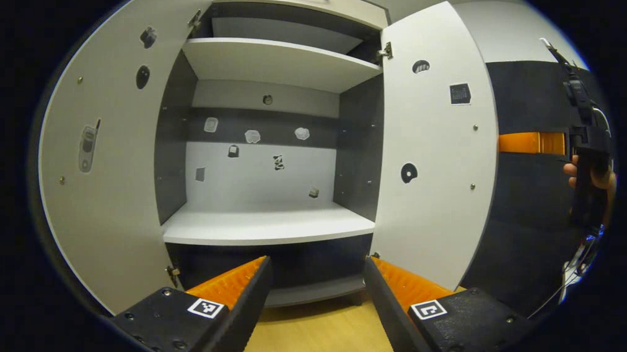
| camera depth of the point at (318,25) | 40 cm. |
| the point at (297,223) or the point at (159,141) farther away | The point at (297,223). |
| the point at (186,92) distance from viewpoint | 41 cm. |
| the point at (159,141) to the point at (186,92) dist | 22 cm. |
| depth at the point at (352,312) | 44 cm. |
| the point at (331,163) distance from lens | 65 cm. |
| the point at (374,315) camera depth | 41 cm. |
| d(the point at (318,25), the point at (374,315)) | 95 cm. |
